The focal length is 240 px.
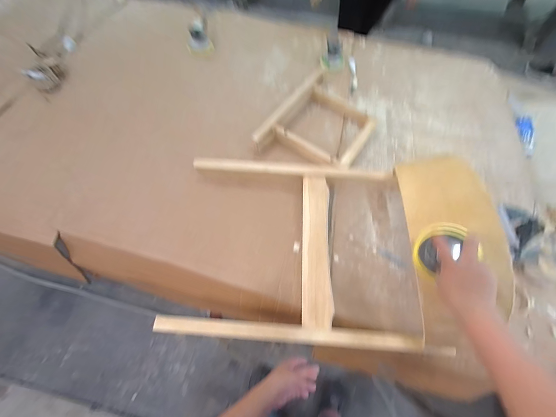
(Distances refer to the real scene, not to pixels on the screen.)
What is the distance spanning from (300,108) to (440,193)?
0.599 m

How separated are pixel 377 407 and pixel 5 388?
6.049 ft

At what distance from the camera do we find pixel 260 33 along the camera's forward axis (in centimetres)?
116.4

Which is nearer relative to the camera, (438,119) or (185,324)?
(185,324)

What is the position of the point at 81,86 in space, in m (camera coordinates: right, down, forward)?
(-0.755, -0.468, 0.920)

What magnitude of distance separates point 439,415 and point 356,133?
1.318 meters

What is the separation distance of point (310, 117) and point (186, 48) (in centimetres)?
65.0

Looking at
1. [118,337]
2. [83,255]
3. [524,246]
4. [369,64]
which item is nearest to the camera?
[524,246]

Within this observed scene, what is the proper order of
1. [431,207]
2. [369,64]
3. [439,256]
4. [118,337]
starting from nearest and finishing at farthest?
[439,256], [431,207], [369,64], [118,337]

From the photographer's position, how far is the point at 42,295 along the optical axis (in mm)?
1345

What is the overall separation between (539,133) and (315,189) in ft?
3.787

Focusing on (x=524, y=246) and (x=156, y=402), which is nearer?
(x=524, y=246)

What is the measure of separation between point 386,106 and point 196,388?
1545mm

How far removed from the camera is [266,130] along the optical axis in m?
0.834

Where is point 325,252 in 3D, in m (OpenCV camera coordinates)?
(0.133, 0.123, 0.676)

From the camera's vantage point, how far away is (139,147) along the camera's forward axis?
0.879 metres

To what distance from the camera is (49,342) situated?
50.74 inches

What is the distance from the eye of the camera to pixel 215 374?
1.169 meters

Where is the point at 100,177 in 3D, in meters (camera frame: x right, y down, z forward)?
(-0.610, -0.108, 0.824)

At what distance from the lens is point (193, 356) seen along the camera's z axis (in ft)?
3.920

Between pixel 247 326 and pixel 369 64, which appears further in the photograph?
pixel 369 64

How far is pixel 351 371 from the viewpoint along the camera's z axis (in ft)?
3.739

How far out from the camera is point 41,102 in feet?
2.838
